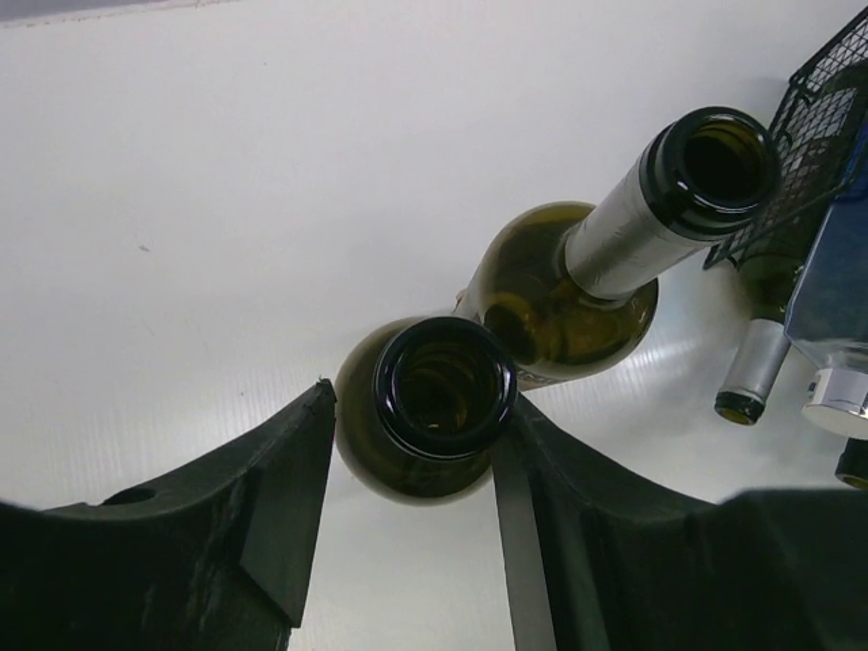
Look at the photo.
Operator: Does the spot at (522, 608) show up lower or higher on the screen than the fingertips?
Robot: lower
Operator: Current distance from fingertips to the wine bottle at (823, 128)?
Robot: 37.7 cm
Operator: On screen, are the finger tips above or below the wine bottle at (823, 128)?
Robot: below
